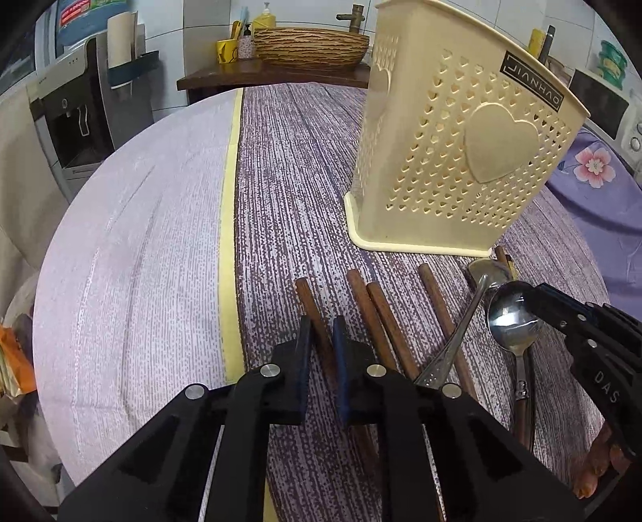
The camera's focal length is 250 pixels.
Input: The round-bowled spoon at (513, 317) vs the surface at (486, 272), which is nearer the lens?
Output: the round-bowled spoon at (513, 317)
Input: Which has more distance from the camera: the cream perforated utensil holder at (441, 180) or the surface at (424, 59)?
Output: the cream perforated utensil holder at (441, 180)
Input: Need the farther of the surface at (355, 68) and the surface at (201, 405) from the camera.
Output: the surface at (355, 68)
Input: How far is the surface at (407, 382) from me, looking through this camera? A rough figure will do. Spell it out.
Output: three inches
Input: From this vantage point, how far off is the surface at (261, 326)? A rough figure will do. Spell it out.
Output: five inches
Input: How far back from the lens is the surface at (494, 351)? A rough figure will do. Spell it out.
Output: five inches
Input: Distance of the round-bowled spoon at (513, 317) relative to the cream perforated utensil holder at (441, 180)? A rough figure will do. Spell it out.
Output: four inches
